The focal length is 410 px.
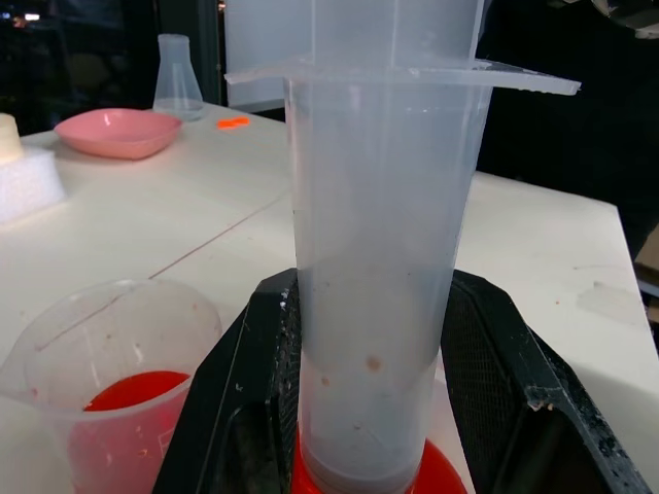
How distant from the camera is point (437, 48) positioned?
69mm

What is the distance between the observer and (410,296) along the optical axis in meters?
0.079

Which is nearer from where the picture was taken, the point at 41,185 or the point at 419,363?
the point at 419,363

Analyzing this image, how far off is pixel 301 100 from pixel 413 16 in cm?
2.3

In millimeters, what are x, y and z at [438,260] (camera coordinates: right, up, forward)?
(21, -2, 79)

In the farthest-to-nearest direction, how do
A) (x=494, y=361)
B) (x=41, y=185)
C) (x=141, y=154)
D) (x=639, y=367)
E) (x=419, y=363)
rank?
1. (x=141, y=154)
2. (x=41, y=185)
3. (x=639, y=367)
4. (x=419, y=363)
5. (x=494, y=361)

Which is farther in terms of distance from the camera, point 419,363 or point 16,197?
point 16,197

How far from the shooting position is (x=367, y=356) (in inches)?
3.28

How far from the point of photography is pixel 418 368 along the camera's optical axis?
9.0 centimetres

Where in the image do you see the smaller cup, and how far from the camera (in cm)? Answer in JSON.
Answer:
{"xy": [114, 396], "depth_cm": 19.4}

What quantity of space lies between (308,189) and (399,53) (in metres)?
0.028

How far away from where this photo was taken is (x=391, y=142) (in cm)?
6.9

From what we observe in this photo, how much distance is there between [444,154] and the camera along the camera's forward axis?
71mm

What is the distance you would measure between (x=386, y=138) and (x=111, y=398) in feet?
0.628

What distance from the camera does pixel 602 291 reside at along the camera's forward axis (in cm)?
39.6

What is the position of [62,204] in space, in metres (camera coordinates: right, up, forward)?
(-0.286, 0.048, 0.434)

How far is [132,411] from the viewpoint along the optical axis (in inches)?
5.25

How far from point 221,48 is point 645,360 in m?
1.091
